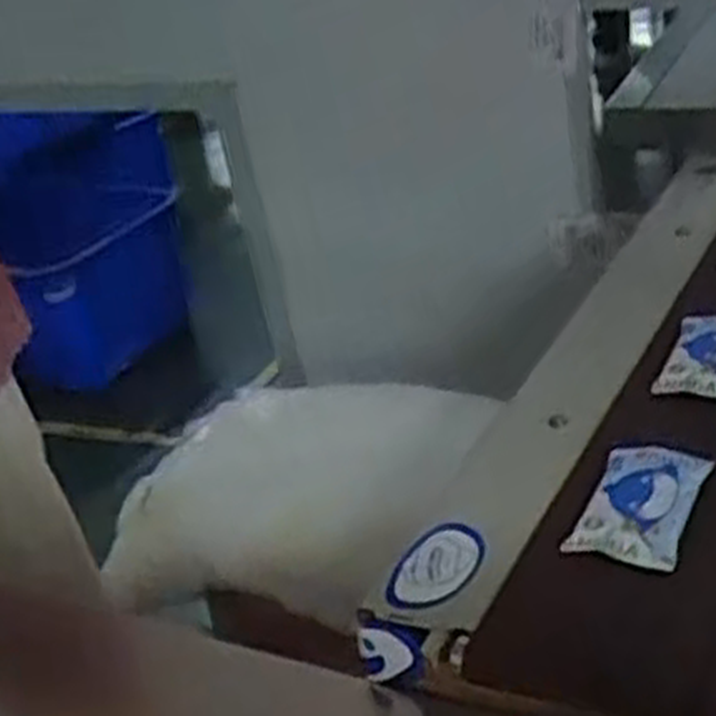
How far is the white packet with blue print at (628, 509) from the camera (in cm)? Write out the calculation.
Opposite edges: (660, 445), (616, 562)
Actual size: about 10.1 cm
Size in pixels = sqrt((660 - 616)^2 + (562 - 445)^2) = 125 px
Focal length: about 1120 px
Depth = focal length * actual size / size in pixels = 1120 * 10.1 / 125 = 90.5 cm
